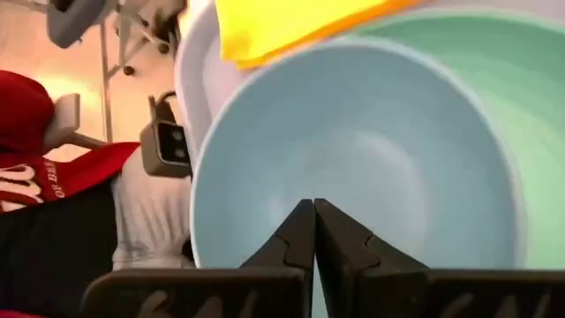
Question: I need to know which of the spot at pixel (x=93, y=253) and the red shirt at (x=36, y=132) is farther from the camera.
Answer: The red shirt at (x=36, y=132).

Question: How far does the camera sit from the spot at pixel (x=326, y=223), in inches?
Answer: 3 in.

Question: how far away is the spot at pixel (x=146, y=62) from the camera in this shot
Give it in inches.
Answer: 74 in.

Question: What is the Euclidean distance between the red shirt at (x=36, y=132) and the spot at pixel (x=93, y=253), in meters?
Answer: 0.33 m.

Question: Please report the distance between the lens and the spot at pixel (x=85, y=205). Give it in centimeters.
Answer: 60 cm.

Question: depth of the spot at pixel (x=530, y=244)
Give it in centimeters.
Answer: 14 cm.

